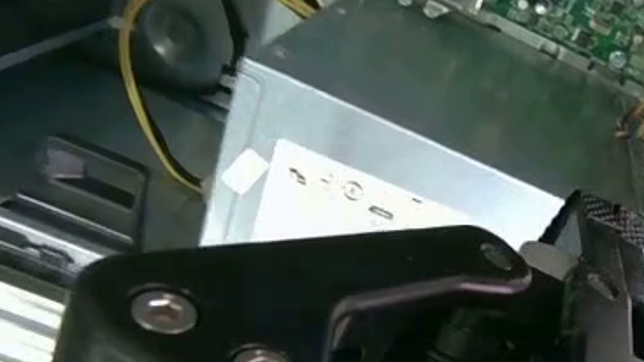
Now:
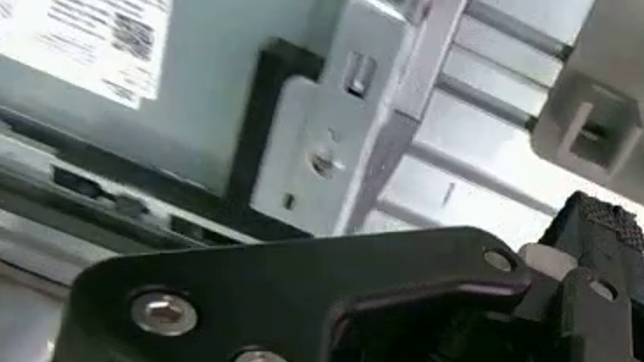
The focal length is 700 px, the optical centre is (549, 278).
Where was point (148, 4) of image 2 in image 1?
hidden
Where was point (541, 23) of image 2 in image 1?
out of view
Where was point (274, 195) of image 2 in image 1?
out of view
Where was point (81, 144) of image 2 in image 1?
hidden
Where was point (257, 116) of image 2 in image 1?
hidden
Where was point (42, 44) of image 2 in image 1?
hidden
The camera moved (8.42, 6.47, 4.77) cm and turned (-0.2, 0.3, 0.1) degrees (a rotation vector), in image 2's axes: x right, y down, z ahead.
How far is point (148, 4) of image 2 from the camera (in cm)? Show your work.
In image 1: hidden, so can't triangulate
Depth by eye ≈ 18.1 cm
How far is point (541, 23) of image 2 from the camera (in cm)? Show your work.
In image 1: out of view, so can't triangulate
Depth by eye ≈ 33.3 cm
